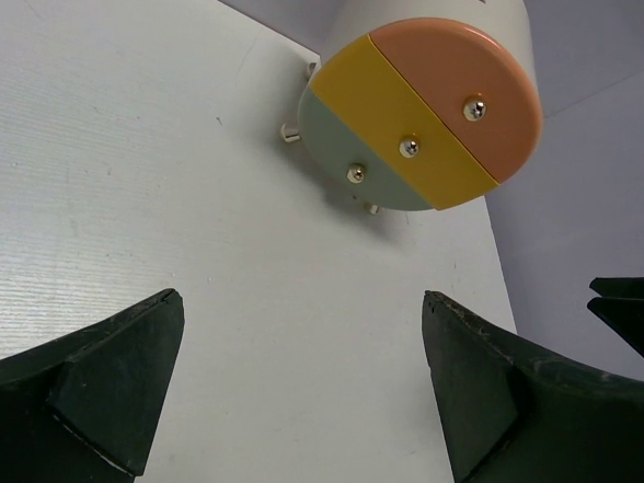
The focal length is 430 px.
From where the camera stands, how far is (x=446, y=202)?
0.502m

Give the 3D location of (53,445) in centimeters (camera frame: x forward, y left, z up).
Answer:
(7.6, 4.9, -3.7)

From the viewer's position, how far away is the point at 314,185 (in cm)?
53.3

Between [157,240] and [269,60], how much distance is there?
0.971ft

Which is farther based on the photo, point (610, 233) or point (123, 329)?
point (610, 233)

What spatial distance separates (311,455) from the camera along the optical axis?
1.355 ft

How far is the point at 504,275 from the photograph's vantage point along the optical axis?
0.868 meters

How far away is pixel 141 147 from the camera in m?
0.392

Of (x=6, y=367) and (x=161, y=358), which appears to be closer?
(x=6, y=367)

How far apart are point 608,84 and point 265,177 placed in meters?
0.667

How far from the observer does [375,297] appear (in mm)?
546

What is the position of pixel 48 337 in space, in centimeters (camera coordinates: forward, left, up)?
(29.9, 19.4, -6.8)

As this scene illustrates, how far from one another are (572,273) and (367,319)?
18.66 inches

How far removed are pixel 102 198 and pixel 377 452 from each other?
1.252 feet

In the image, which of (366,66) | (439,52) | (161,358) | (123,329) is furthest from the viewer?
(366,66)

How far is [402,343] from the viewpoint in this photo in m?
0.555

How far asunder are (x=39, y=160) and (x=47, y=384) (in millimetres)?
320

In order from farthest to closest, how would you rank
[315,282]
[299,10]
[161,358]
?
[299,10] → [315,282] → [161,358]

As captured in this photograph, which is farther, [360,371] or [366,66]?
[360,371]

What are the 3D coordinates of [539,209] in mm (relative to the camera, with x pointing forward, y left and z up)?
(837, -422, 61)

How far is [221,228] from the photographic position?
1.390 feet

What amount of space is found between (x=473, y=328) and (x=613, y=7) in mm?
708

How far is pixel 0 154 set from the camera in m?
0.313
